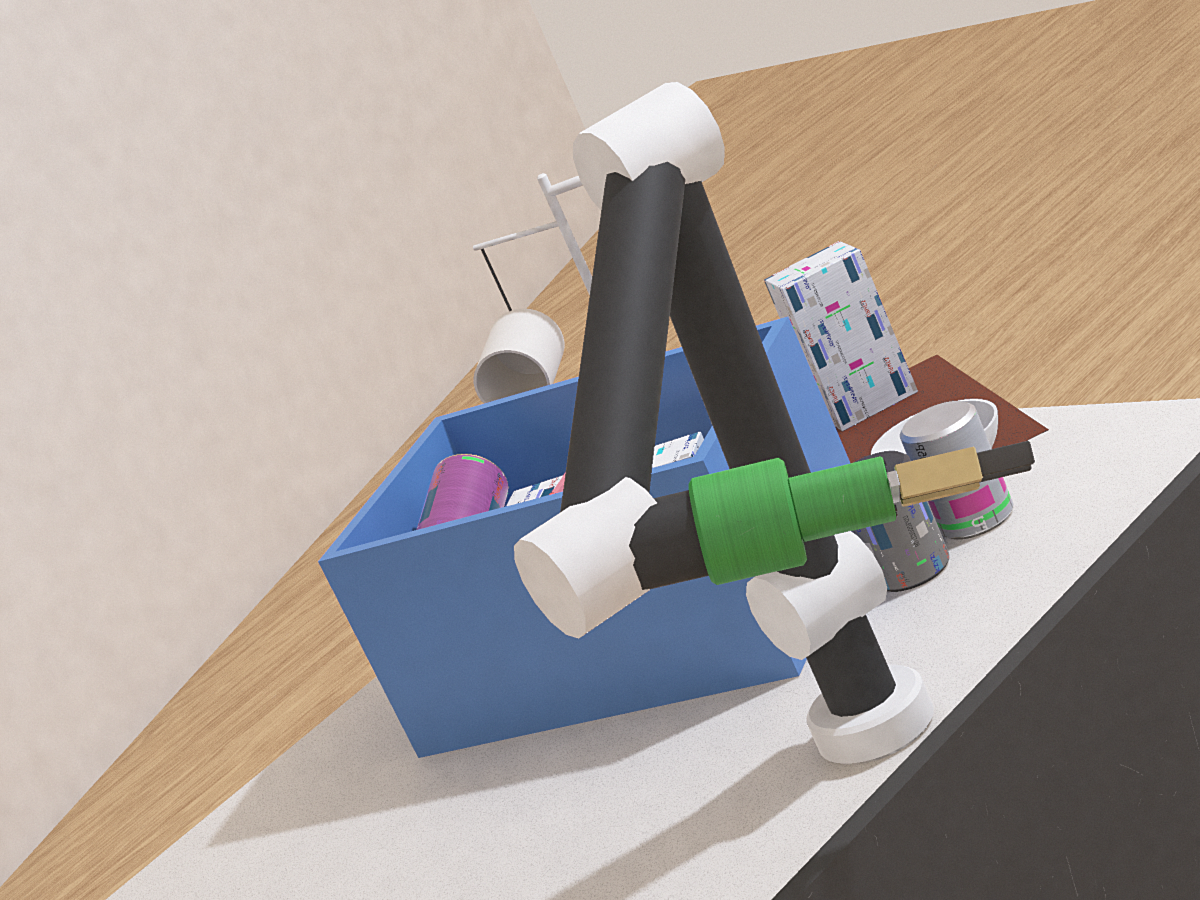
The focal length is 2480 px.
Operator: Less than 470 centimeters between the lens and the box near (843, 333)? True or false?
Robot: true
Operator: Now find how far the spot at (208, 641) is from the can near (949, 436). A rough figure will do.
Robot: 352 centimeters
Operator: Which is the more faraway one, the mug near (518, 355) or the can near (949, 436)?
Robot: the mug
Operator: For this image, determine the depth of the spot at (347, 167). A rough figure will do.
Robot: 639 centimeters
Operator: What's the as-the-crow-flies distance from the spot at (347, 167) to the mug near (518, 355)? A rough figure will do.
Robot: 378 centimeters
Operator: How far is the spot at (749, 181) from me, looking through this camera? A rough figure will do.
Robot: 726 centimeters
